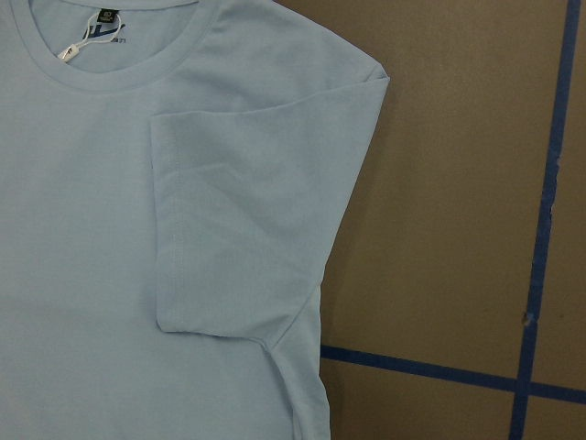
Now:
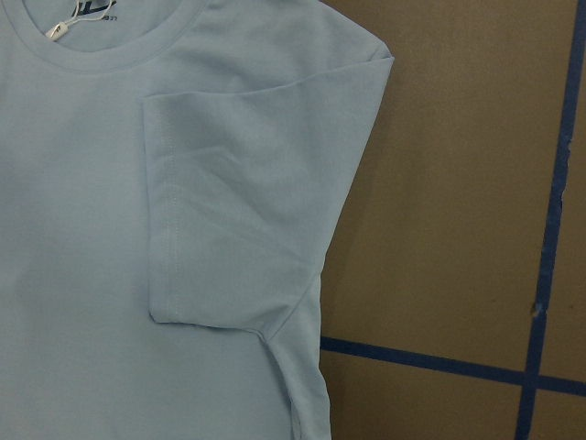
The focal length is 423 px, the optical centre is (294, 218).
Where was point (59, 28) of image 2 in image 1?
[70, 50]
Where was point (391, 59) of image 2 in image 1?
[387, 79]
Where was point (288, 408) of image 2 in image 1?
[290, 414]
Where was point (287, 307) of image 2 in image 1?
[288, 317]
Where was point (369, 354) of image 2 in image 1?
[367, 362]
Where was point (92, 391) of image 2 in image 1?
[101, 398]
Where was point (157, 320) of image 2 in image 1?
[163, 329]
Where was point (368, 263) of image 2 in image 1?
[366, 274]
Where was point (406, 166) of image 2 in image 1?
[402, 181]
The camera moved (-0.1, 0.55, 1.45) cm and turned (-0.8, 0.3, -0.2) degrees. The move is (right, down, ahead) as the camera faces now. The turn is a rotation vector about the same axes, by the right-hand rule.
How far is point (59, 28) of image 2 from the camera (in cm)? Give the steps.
Match in image 1: (70, 50)
Lens distortion: small
Without the rotation = (70, 50) rotated by (0.8, -0.3, 0.2) degrees = (66, 42)
Disparity in y = 42 - 28 = 14 px
Pixels from centre = 42 - 218 = -176 px
Depth = (focal length * move down - pixels from centre * move ahead) / disparity = (423 * 0.55 - (-176) * 1.45) / 14 = (232.65 - (-255.2)) / 14 = 487.85 / 14 = 34.8 cm
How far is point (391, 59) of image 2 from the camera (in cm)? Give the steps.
Match in image 1: (387, 79)
Lens distortion: small
Without the rotation = (387, 79) rotated by (0.8, -0.3, 0.2) degrees = (386, 73)
Disparity in y = 73 - 59 = 14 px
Pixels from centre = 73 - 218 = -145 px
Depth = (focal length * move down - pixels from centre * move ahead) / disparity = (423 * 0.55 - (-145) * 1.45) / 14 = (232.65 - (-210.25)) / 14 = 442.9 / 14 = 31.6 cm
